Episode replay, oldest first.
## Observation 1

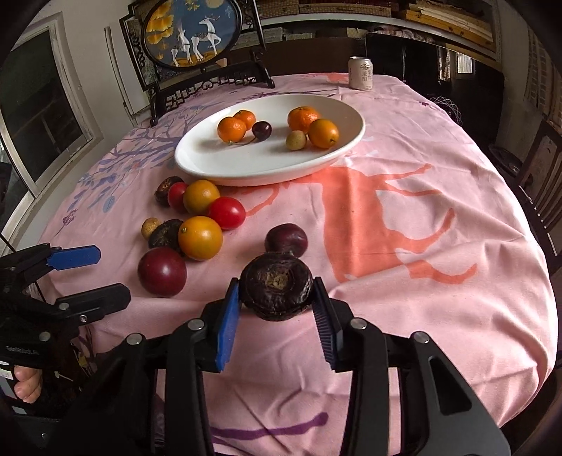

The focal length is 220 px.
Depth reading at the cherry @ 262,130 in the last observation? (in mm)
Depth: 267 mm.
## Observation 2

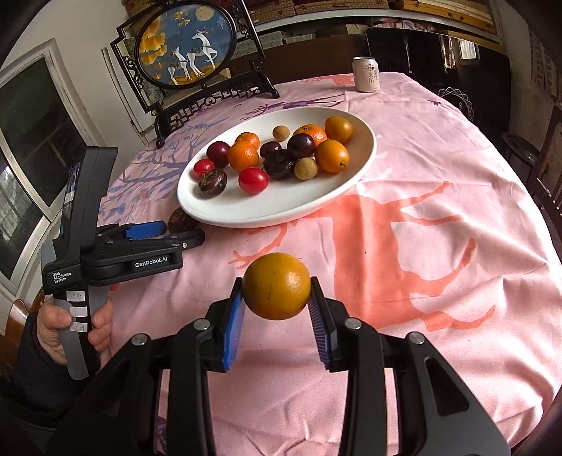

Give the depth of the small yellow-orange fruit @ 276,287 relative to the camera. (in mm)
101 mm.
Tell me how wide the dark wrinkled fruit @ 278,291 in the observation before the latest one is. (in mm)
Maybe 39 mm.
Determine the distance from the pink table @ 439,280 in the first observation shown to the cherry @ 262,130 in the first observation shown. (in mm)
Around 261 mm, point to point.
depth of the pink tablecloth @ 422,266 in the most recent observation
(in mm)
I'd estimate 140 mm.
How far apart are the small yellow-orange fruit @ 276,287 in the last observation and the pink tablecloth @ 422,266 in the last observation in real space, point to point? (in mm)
I'd say 120 mm.
